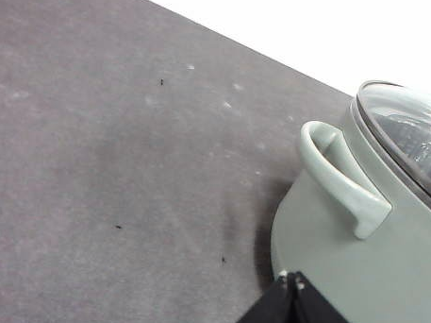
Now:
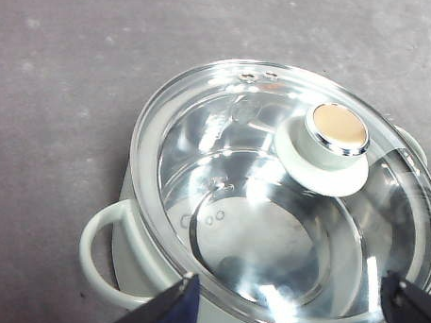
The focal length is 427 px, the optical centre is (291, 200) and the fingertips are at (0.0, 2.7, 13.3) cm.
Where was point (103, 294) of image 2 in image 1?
[330, 183]
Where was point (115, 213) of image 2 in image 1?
[326, 135]
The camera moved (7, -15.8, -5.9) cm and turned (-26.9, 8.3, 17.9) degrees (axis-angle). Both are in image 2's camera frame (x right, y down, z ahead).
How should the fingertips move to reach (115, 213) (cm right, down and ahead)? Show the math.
Match in image 1: (326, 135)
Lens distortion: small
With the camera's turn undone = (326, 135) rotated by (26.9, -8.3, -17.9) degrees = (202, -101)
Shift in y = -101 - 213 = -314 px
Pixels from centre = -101 - 200 = -301 px
Depth = (focal length * move down - pixels from centre * move ahead) / shift = (427 * (-15.8) - (-301) * (-5.9)) / (-314) = (-6746.6 - 1775.9) / (-314) = -8522.5 / (-314) = 27.1 cm
Right of the camera = (x - centre x) * depth / focal length = (115 - 291) * 27.1 / 427 = -11.2 cm
Down from the camera = (y - centre y) * depth / focal length = (213 - 200) * 27.1 / 427 = 0.8 cm
Offset = (right, down, depth) - fingertips = (-11.2, 0.8, 27.1) - (0.0, 2.7, 13.3) = (-11.2, -1.9, 13.8) cm
Between the fingers? no
